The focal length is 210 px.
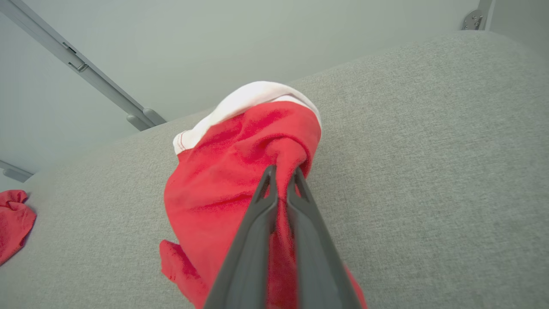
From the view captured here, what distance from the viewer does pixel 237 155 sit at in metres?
0.14

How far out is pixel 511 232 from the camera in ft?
0.42

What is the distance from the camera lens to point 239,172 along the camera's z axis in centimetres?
13.3

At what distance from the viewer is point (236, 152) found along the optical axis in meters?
0.14
